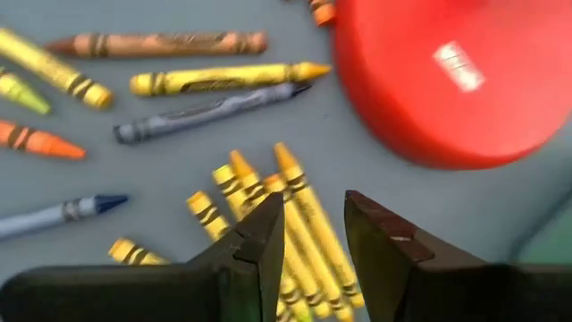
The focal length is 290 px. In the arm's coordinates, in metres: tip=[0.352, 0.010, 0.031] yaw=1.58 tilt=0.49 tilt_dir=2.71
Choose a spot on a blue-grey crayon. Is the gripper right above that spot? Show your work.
Blue-grey crayon: pixel (147, 128)
Where the gripper would land: (294, 204)
Offset right in the image ≈ -0.066 m
Offset up in the image ≈ 0.034 m
Image right, in the arm's axes = (cos(yaw), sin(yaw)) = (cos(1.58), sin(1.58)) = (-0.009, 1.000)
Image up, in the arm's axes = (-sin(yaw), cos(yaw)) = (-1.000, -0.009)
Move = offset right × image right + offset up × image up = -0.066 × (-0.009, 1.000) + 0.034 × (-1.000, -0.009) = (-0.033, -0.066) m
New position = tip + move = (0.352, 0.010) + (-0.033, -0.066) = (0.319, -0.056) m
Distance to move = √((-0.033)² + (-0.066)²) = 0.074 m
Lined up (within 0.02 m)? 0.074 ≥ 0.02, so no
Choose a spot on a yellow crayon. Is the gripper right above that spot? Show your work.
Yellow crayon: pixel (19, 49)
Where the gripper would land: (294, 204)
Offset right in the image ≈ -0.112 m
Offset up in the image ≈ 0.062 m
Image right, in the arm's axes = (cos(yaw), sin(yaw)) = (cos(1.58), sin(1.58)) = (-0.009, 1.000)
Image up, in the arm's axes = (-sin(yaw), cos(yaw)) = (-1.000, -0.009)
Move = offset right × image right + offset up × image up = -0.112 × (-0.009, 1.000) + 0.062 × (-1.000, -0.009) = (-0.061, -0.113) m
New position = tip + move = (0.352, 0.010) + (-0.061, -0.113) = (0.291, -0.103) m
Distance to move = √((-0.061)² + (-0.113)²) = 0.128 m
Lined up (within 0.02 m)? 0.128 ≥ 0.02, so no
